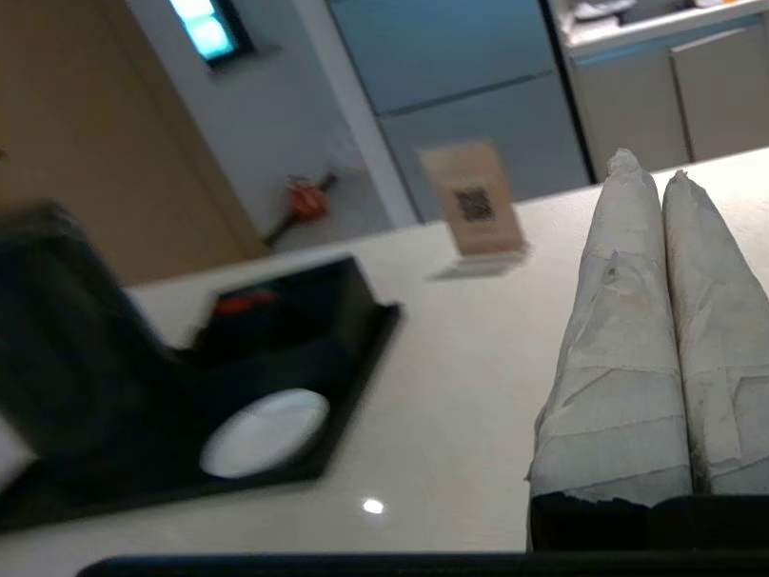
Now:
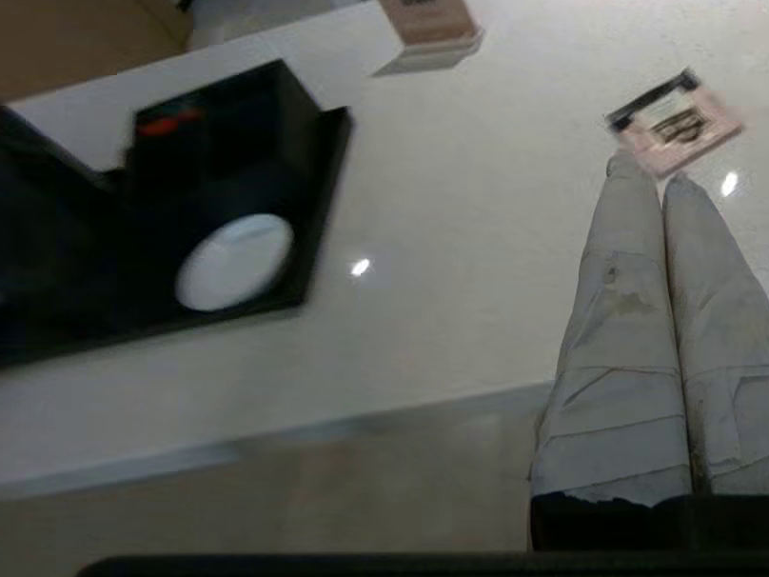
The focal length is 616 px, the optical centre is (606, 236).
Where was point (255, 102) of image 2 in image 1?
[323, 286]
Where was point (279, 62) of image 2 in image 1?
[350, 259]
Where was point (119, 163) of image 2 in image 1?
[189, 342]
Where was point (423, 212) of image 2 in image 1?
[455, 396]
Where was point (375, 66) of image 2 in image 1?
[431, 270]
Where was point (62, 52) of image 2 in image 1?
[156, 271]
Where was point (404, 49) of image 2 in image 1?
[460, 258]
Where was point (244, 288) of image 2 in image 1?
[268, 458]
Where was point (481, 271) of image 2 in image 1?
[502, 452]
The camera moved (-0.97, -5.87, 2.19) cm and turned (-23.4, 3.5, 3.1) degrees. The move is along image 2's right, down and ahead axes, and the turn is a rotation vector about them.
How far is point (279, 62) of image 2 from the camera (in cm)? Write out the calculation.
Same point in image 1: (350, 259)
Lens distortion: small
With the camera's turn undone = (350, 259) rotated by (23.4, -3.5, -3.1) degrees = (279, 10)
Parallax in y = 10 − 62 = -52 px
Pixels from centre = 10 − 236 = -226 px
Depth = (focal length × move down − pixels from centre × move ahead) / parallax = (616 × (-5.87) − (-226) × 2.19) / (-52) = (-3615.92 − (-494.94)) / (-52) = -3120.98 / (-52) = 60.0 cm
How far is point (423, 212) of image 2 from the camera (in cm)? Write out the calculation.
Same point in image 1: (455, 396)
Lens distortion: small
With the camera's turn undone = (455, 396) rotated by (23.4, -3.5, -3.1) degrees = (420, 150)
Parallax in y = 150 − 212 = -62 px
Pixels from centre = 150 − 236 = -86 px
Depth = (focal length × move down − pixels from centre × move ahead) / parallax = (616 × (-5.87) − (-86) × 2.19) / (-62) = (-3615.92 − (-188.34)) / (-62) = -3427.58 / (-62) = 55.3 cm
